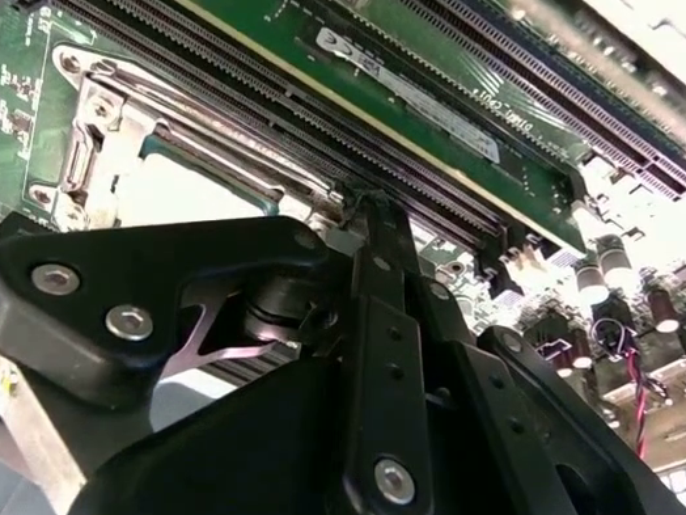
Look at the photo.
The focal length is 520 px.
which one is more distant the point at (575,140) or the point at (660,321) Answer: the point at (660,321)
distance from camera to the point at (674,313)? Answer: about 0.155 meters
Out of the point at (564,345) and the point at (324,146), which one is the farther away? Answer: the point at (564,345)
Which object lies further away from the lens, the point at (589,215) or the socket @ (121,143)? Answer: the socket @ (121,143)
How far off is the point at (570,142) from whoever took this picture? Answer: about 0.132 meters
